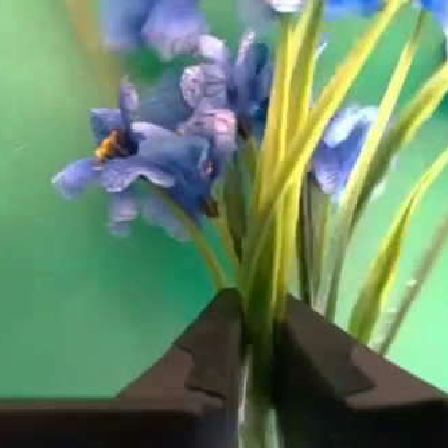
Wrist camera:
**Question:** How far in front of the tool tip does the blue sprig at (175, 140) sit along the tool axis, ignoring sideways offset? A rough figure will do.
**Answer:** 20 millimeters from the fingertips.

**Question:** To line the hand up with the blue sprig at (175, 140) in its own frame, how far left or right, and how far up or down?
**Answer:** It's 18 millimeters left and 40 millimeters up in the gripper's frame.

